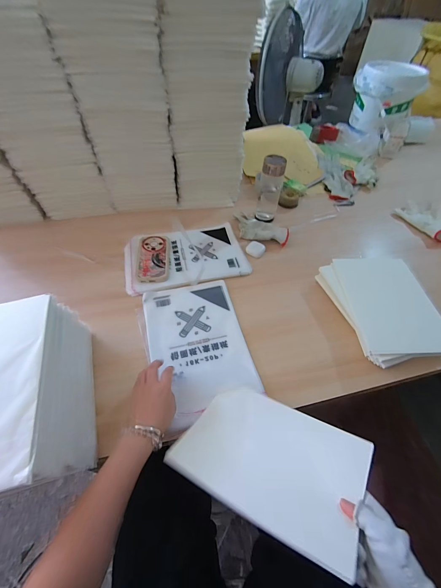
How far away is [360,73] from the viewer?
3.316ft

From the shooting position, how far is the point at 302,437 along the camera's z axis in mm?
436

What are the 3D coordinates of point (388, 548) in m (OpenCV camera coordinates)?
(0.189, 0.287, 0.302)

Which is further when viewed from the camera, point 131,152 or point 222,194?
point 222,194

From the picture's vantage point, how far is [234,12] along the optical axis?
49.5 cm

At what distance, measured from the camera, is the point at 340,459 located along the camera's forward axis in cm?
39.9

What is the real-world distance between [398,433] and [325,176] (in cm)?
91.8

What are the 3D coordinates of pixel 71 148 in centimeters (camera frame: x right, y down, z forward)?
(-36.6, -35.6, 65.6)

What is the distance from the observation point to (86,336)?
1.788 ft

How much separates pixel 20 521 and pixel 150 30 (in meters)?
1.572

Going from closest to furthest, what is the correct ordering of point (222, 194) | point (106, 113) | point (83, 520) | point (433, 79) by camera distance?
1. point (83, 520)
2. point (106, 113)
3. point (222, 194)
4. point (433, 79)

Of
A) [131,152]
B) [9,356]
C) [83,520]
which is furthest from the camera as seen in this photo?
[131,152]

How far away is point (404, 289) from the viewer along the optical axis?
673 millimetres

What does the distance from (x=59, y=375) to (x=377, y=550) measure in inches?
18.27

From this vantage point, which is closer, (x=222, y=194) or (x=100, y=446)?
(x=100, y=446)

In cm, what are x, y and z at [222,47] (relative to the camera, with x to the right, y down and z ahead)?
(0.4, -49.7, 54.0)

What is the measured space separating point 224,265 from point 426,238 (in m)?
0.604

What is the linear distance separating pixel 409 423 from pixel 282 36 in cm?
146.3

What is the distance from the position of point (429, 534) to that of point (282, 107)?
164.3 cm

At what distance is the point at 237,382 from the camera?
52.9cm

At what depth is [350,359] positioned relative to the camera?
58.4cm

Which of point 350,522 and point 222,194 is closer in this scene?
point 350,522

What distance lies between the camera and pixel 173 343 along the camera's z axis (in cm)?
58.2
